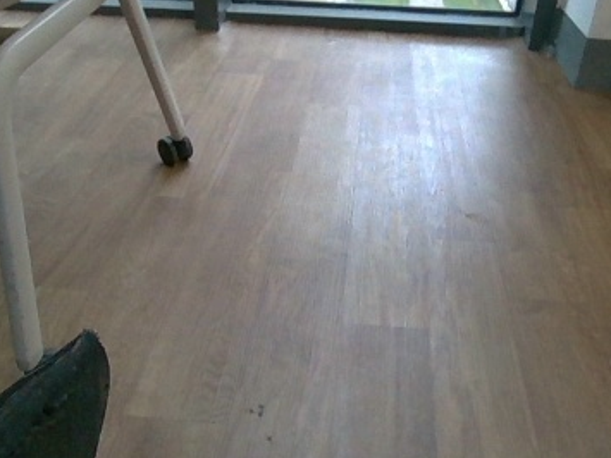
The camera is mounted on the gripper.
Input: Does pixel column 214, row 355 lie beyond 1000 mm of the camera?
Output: No.
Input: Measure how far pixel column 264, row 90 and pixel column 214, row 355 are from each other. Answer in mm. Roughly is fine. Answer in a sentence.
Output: That's roughly 801 mm.
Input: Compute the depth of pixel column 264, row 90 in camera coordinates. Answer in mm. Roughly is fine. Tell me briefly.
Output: Somewhere near 1458 mm.
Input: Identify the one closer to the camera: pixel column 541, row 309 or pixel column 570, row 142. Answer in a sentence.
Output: Pixel column 541, row 309 is in front.
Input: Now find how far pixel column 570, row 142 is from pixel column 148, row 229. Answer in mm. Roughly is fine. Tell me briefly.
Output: Best guess: 787 mm.
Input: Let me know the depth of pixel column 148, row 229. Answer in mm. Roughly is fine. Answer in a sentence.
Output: Its depth is about 1001 mm.
